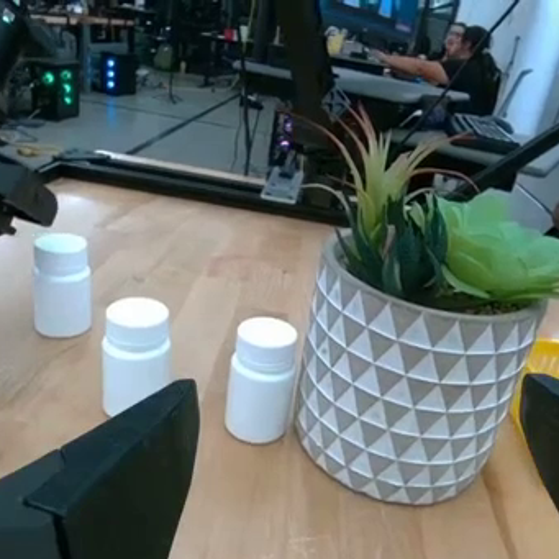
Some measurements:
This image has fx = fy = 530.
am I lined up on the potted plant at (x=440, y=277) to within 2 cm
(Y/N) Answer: N
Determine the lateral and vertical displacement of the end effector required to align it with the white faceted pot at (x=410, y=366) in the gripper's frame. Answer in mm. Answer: 41 mm right, 65 mm down
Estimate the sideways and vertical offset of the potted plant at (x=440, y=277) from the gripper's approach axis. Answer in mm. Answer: 53 mm right, 22 mm down
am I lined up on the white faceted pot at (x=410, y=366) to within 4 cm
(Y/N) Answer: N
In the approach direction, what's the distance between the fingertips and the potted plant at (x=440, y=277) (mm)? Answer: 148 mm
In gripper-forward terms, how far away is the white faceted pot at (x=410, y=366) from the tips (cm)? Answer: 14.1 cm
